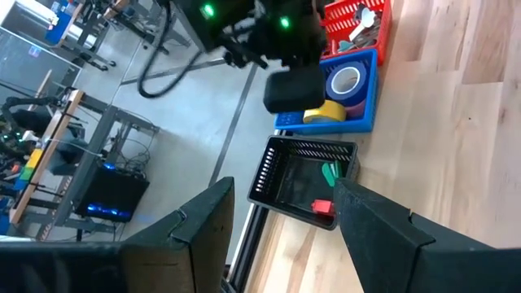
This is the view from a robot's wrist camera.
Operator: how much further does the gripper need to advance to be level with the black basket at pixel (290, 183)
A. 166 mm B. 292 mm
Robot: B.
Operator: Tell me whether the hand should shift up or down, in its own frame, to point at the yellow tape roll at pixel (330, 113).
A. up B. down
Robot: B.
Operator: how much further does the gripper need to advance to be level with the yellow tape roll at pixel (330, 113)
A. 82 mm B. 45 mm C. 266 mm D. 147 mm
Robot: C.
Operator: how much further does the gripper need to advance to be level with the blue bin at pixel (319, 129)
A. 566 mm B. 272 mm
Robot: B.
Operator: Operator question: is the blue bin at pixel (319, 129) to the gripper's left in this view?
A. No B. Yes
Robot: A.
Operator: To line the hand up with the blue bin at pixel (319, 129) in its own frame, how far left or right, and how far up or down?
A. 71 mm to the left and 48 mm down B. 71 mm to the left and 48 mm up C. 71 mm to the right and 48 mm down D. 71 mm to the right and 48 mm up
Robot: C.
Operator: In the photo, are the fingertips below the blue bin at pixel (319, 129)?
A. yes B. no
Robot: A.
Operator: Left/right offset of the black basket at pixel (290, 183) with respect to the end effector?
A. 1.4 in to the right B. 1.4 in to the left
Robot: A.
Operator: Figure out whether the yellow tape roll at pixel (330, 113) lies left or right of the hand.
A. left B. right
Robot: B.
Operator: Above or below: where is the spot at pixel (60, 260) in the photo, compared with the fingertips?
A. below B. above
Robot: A.
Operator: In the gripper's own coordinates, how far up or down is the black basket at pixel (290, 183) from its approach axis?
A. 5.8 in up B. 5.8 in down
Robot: B.
